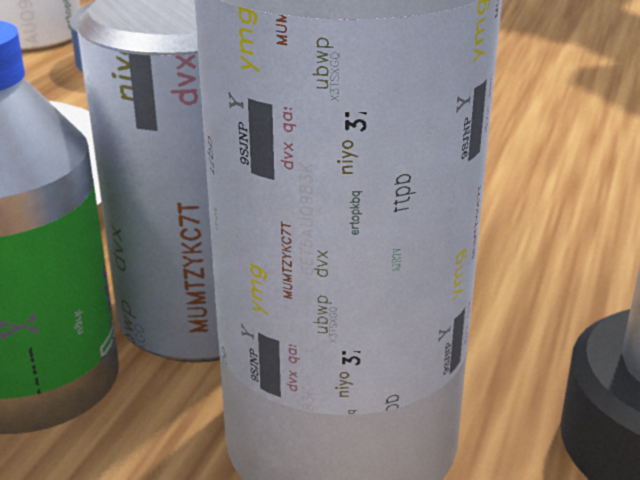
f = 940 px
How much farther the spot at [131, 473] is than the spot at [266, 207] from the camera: 6.3 cm.
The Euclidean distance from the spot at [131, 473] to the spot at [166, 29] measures 13.7 cm.
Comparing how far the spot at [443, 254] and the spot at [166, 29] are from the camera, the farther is the spot at [166, 29].
